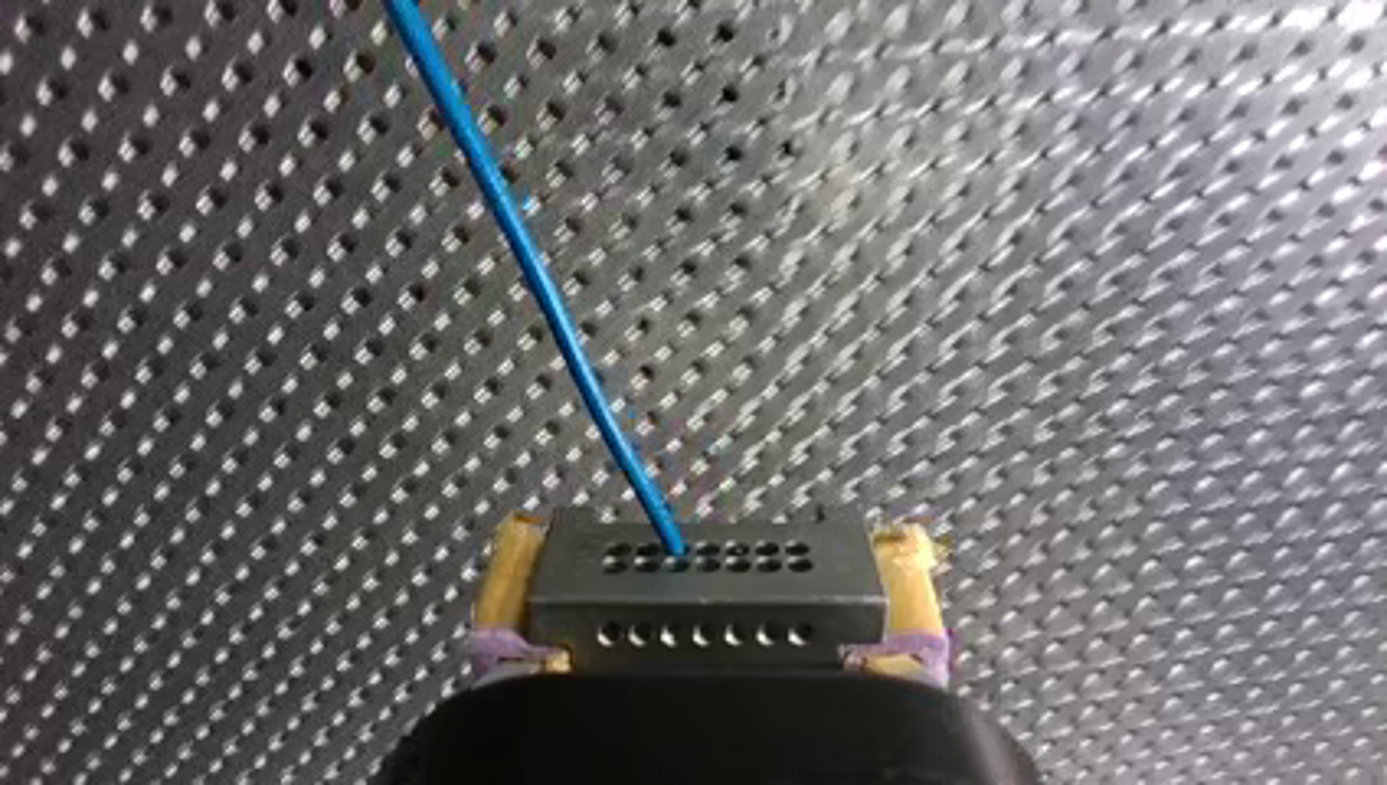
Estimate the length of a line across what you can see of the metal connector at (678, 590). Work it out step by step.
Real size ≈ 4.1 cm
Endpoints: (528, 590), (881, 590)
Apparent size = 881 − 528 = 353 px
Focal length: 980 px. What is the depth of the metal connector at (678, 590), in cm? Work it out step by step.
Depth = focal length × real size ÷ apparent size = 980 × 4.1 ÷ 353 = 11.4 cm
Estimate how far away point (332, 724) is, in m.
0.436
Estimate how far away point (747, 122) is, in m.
0.341
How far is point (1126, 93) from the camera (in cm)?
34.5
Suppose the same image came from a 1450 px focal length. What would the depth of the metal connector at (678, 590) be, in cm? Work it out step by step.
Depth = focal length × real size ÷ apparent size = 1450 × 4.1 ÷ 353 = 16.8 cm
